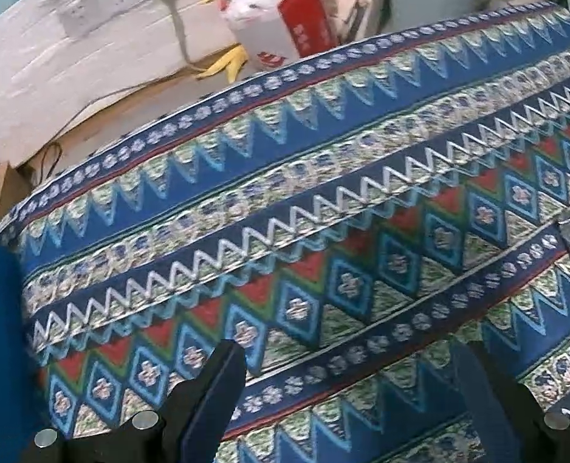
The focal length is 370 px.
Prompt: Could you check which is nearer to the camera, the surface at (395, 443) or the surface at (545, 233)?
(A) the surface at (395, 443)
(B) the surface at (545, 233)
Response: (A)

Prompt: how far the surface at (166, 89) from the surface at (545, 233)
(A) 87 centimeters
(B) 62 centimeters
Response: (A)

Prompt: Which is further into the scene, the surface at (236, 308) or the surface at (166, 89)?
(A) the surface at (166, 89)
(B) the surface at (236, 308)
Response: (A)

